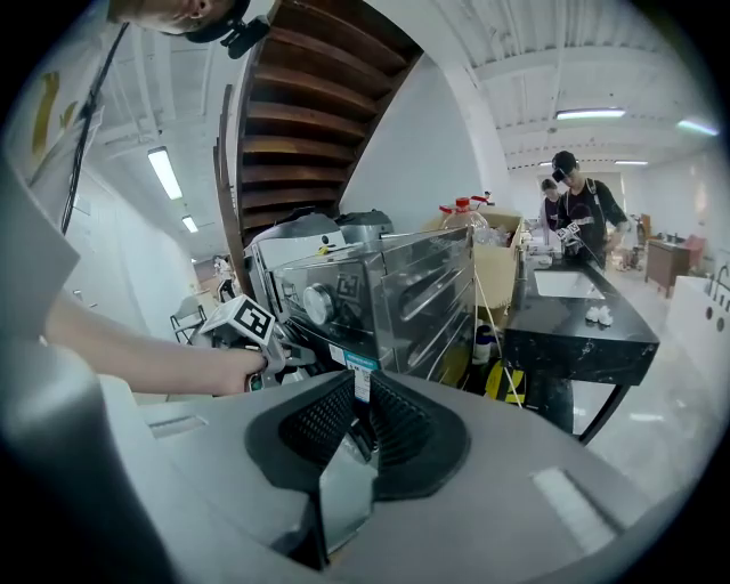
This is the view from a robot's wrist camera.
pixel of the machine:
(376, 286)
